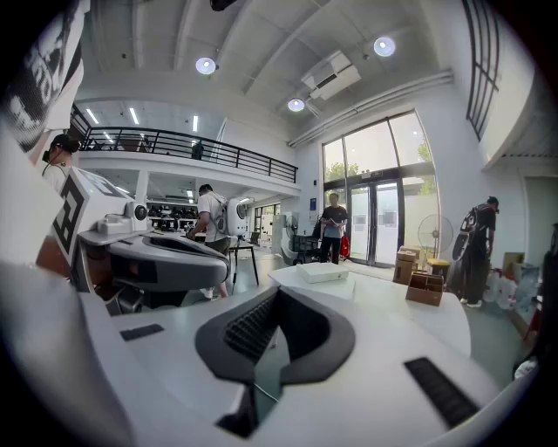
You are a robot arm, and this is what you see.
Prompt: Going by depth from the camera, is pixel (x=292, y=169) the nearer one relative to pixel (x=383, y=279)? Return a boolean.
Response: false

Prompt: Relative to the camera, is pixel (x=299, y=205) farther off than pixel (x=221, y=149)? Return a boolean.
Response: true

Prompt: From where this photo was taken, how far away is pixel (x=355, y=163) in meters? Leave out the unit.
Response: 3.70

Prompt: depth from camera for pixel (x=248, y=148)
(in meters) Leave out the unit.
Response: 4.36

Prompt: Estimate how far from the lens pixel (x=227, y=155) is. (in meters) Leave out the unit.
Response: 3.90

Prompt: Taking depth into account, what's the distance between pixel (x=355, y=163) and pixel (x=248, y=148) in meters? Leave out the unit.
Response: 3.69

